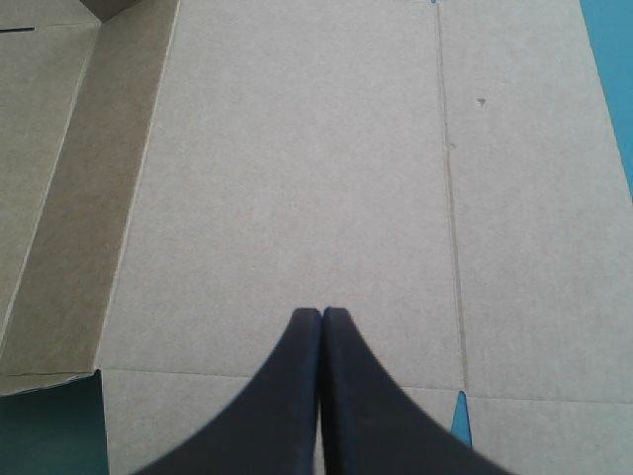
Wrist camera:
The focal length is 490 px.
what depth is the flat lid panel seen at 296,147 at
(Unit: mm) 324 millimeters
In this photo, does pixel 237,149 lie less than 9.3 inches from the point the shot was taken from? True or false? false
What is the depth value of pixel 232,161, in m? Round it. 0.33 meters
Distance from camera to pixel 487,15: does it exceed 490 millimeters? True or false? false
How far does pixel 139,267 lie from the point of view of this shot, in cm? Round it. 30 centimeters
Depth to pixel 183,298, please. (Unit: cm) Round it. 29 centimeters
